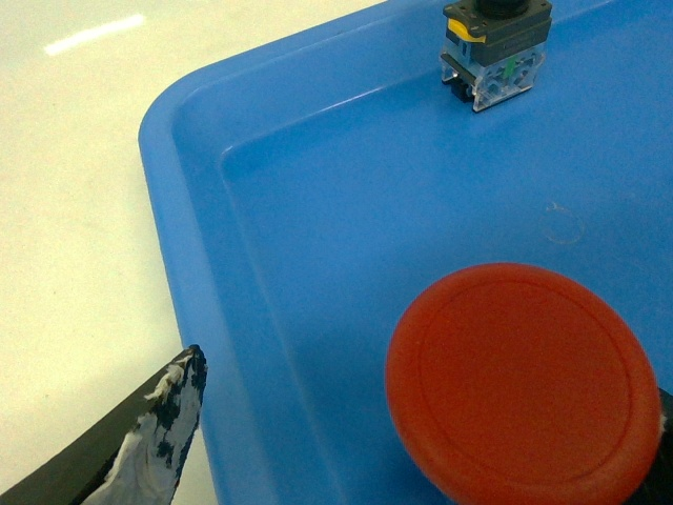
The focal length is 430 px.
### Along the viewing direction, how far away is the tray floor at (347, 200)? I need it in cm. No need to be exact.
18 centimetres

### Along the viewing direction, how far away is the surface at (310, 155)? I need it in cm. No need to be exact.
19 centimetres

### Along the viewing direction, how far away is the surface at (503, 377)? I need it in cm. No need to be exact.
6 centimetres

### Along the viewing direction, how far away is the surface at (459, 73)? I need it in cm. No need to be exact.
18 centimetres

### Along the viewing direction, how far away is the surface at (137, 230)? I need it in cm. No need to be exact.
18 centimetres

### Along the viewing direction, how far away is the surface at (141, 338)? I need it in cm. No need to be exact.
16 centimetres

